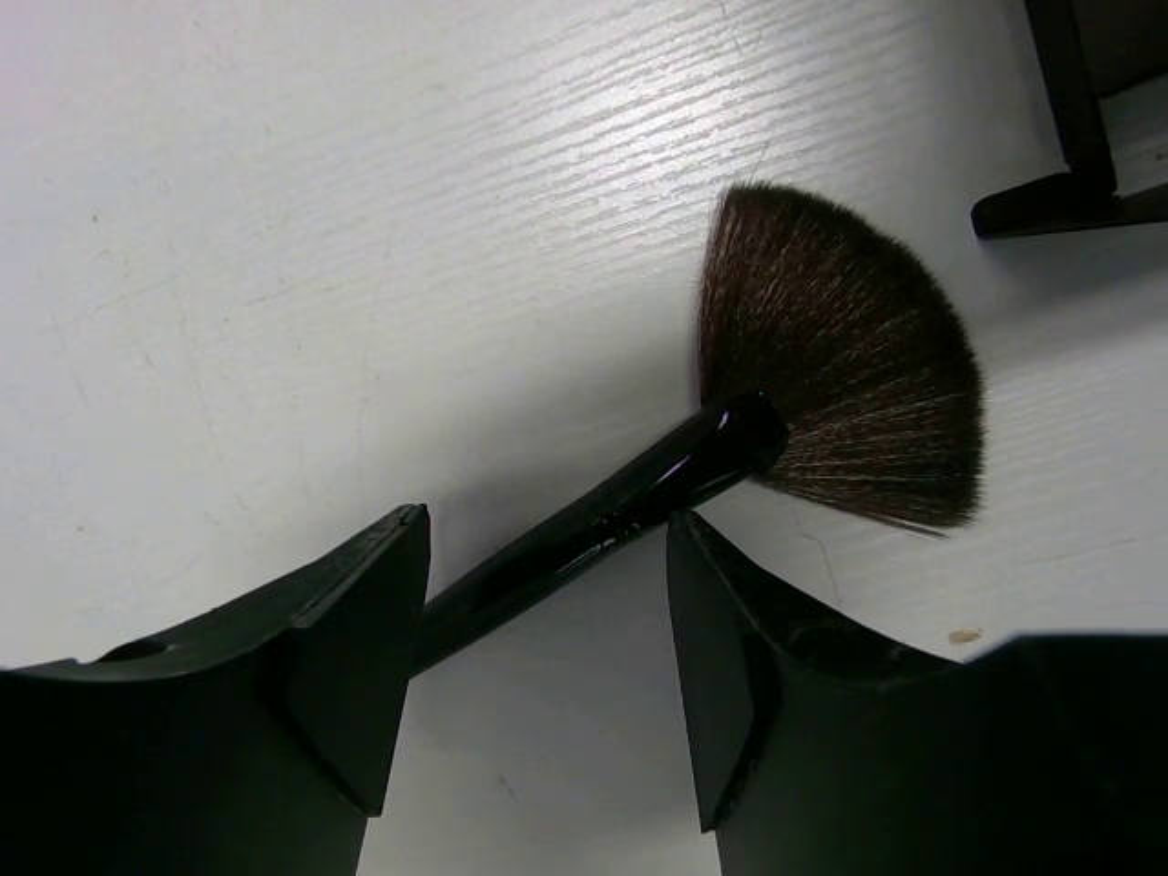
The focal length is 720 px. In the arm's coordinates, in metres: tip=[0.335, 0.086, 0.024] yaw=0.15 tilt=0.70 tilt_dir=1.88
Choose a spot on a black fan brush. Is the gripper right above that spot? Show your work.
Black fan brush: at (842, 382)
Where the gripper would land: (550, 514)
Offset right in the picture: about 0.059 m
Offset up in the picture: about 0.030 m
Picture right, in the arm's axes = (cos(yaw), sin(yaw)) = (cos(0.15), sin(0.15)) = (0.989, 0.149)
Picture up, in the arm's axes = (-sin(yaw), cos(yaw)) = (-0.149, 0.989)
Move = offset right * picture right + offset up * picture up = 0.059 * (0.989, 0.149) + 0.030 * (-0.149, 0.989) = (0.054, 0.038) m
Goal = tip + move = (0.335, 0.086) + (0.054, 0.038) = (0.389, 0.124) m
Distance to move = sqrt(0.054^2 + 0.038^2) = 0.066 m
Lined up (within 0.02 m)? 0.066 >= 0.02, so no
